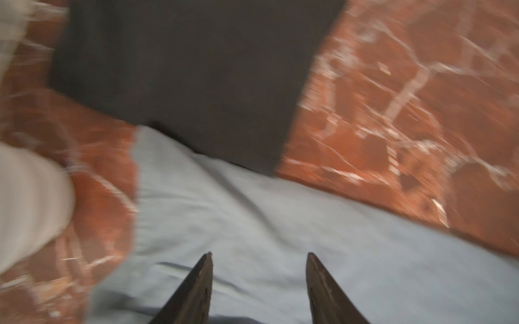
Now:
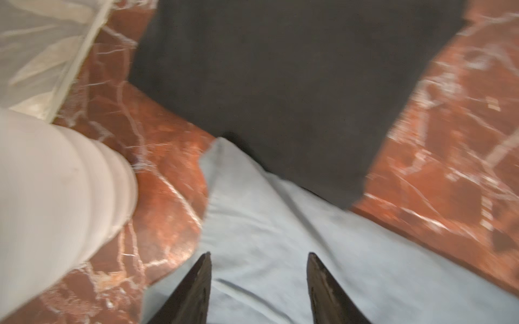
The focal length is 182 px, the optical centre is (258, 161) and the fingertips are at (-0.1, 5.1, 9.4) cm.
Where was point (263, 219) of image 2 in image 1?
[196, 197]
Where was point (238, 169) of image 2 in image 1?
[166, 154]
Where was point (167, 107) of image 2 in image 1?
[92, 107]
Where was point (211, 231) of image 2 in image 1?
[146, 216]
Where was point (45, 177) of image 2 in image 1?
out of view
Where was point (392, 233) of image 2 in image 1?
[317, 191]
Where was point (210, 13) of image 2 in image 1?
[121, 14]
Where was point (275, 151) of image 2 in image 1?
[200, 133]
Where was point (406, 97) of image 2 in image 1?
[309, 69]
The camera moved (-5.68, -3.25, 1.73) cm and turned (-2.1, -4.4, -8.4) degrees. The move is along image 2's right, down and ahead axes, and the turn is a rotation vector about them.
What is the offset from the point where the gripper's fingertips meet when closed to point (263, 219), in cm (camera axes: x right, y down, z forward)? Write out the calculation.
Same point in image 1: (196, 197)
Lens distortion: small
With the camera's turn undone = (196, 197) rotated by (2.1, 4.4, 8.4) degrees = (208, 181)
Parallax in x = 208 - 263 = -55 px
Pixels from centre = 208 - 258 = -50 px
Depth = (focal length × move right - pixels from centre × move ahead) / parallax = (182 × (-5.68) - (-50) × 1.73) / (-55) = (-1033.76 - (-86.5)) / (-55) = -947.26 / (-55) = 17.2 cm
Right of the camera ≈ 0.5 cm
Down from the camera ≈ 5.2 cm
Offset = (right, down, depth) - fingertips = (0.5, 5.2, 17.2) - (-0.1, 5.1, 9.4) = (0.6, 0.1, 7.8) cm
Is that point where the fingertips would close? no
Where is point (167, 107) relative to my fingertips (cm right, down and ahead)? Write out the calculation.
Same point in image 1: (92, 107)
Lens distortion: small
With the camera's turn undone = (92, 107) rotated by (2.1, 4.4, 8.4) degrees = (123, 82)
Parallax in x = 123 - 167 = -44 px
Pixels from centre = 123 - 258 = -135 px
Depth = (focal length × move right - pixels from centre × move ahead) / parallax = (182 × (-5.68) - (-135) × 1.73) / (-44) = (-1033.76 - (-233.55)) / (-44) = -800.21 / (-44) = 18.2 cm
Right of the camera ≈ -9.2 cm
Down from the camera ≈ -5.1 cm
Offset = (right, down, depth) - fingertips = (-9.2, -5.1, 18.2) - (-0.1, 5.1, 9.4) = (-9.1, -10.2, 8.8) cm
Is that point where the fingertips would close? no
